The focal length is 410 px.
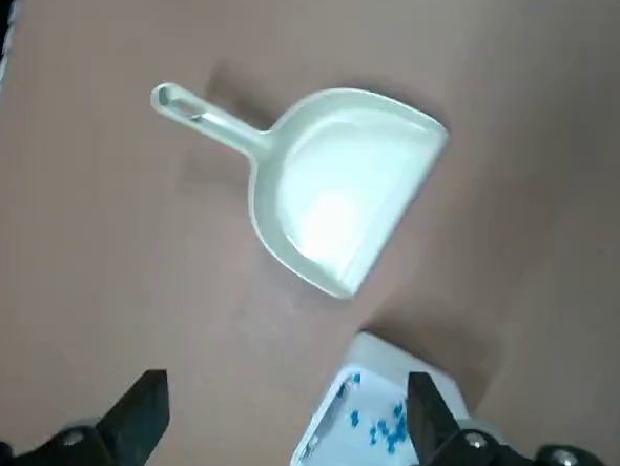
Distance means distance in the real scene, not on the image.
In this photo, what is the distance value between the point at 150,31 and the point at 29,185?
0.280 m

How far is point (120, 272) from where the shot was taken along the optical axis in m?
0.569

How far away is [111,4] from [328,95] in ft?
1.018

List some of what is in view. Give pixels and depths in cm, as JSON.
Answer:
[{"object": "little blue capsule shells", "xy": [385, 427], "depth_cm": 51.3}, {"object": "cream dustpan", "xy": [330, 203], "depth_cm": 50.3}]

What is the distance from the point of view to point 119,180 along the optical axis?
55.5 centimetres

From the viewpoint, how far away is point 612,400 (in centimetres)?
46.4

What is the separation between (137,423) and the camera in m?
0.115

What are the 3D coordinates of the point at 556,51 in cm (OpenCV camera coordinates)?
(26.6, -19.6, 44.0)

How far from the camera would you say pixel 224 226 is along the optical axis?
0.533 metres

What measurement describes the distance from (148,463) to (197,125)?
493 millimetres

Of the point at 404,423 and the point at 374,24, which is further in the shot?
the point at 404,423

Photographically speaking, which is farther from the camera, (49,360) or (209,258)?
(49,360)

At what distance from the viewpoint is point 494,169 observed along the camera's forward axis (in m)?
0.464

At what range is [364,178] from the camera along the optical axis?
49.2 centimetres

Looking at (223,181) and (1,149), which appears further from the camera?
(1,149)

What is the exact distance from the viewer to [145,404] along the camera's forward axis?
12.0 centimetres

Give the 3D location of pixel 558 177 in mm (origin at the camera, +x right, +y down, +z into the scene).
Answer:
(277, -62, 452)

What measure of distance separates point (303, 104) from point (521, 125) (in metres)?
0.250
